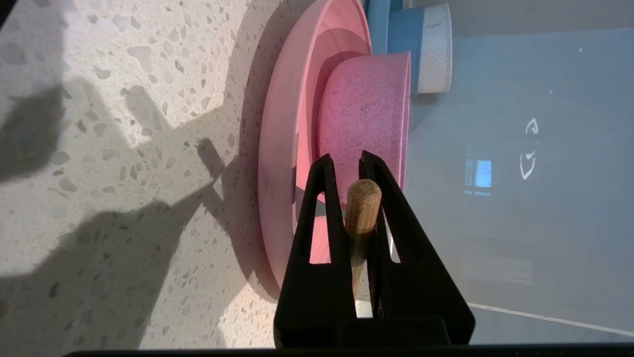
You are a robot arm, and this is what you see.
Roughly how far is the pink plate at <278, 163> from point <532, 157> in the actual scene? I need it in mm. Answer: ~426mm.
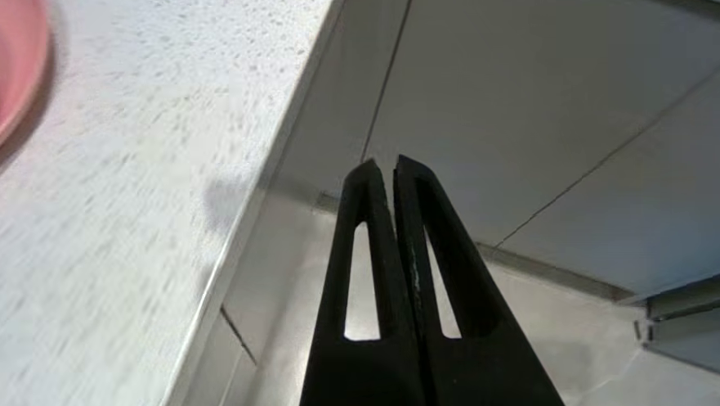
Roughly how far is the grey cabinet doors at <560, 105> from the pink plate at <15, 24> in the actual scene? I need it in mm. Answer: ~568mm.
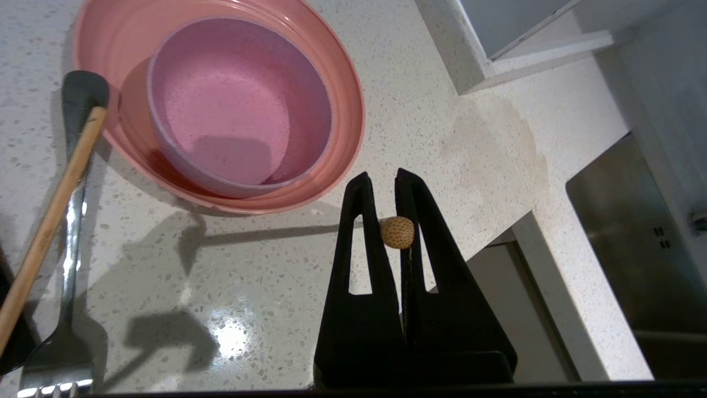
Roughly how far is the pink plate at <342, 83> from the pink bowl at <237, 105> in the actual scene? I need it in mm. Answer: ~92mm.
